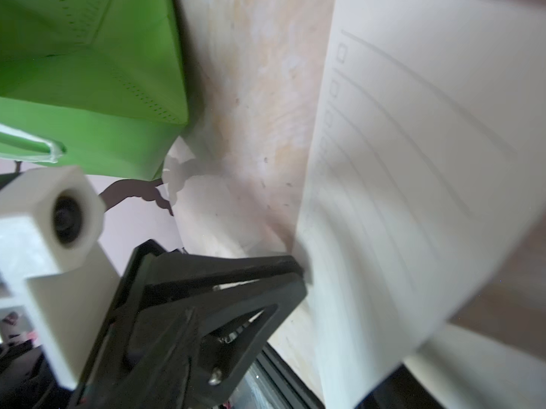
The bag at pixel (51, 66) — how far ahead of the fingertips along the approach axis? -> 10.6 centimeters
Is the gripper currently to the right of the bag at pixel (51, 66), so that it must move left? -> Yes
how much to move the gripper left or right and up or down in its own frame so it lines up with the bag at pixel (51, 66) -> Left by 13.8 centimeters / up by 7.5 centimeters
